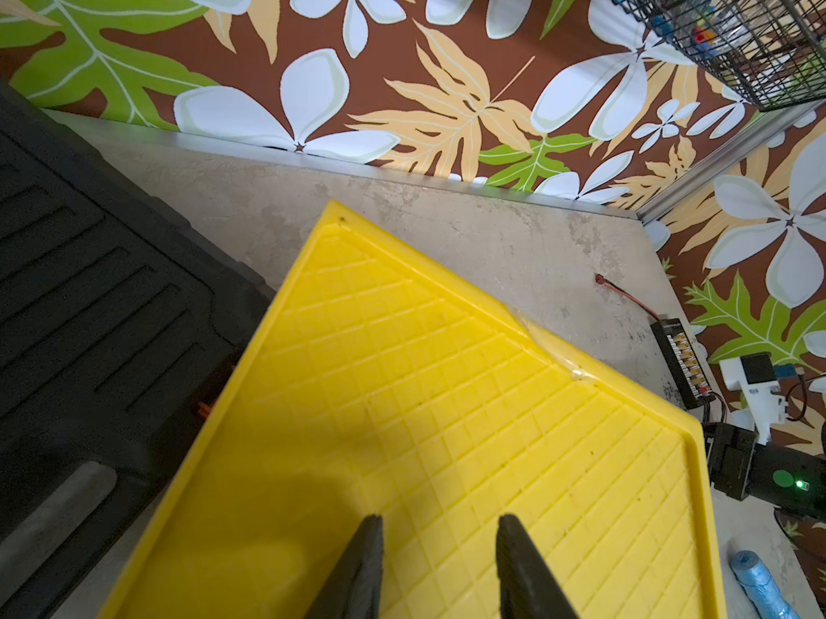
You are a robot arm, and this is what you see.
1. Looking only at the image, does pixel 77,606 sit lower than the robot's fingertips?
Yes
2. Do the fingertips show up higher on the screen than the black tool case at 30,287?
No
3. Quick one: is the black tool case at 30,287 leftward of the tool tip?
Yes
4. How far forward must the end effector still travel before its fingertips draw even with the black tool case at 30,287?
About 11.8 cm
